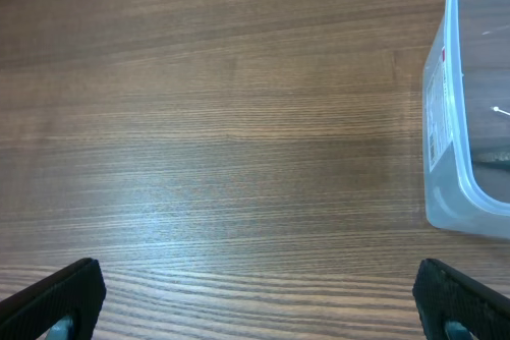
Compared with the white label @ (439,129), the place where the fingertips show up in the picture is lower.
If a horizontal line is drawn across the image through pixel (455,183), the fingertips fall below it.
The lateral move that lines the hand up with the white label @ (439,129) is 13.0cm right.
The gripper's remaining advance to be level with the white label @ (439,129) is 15.6cm.
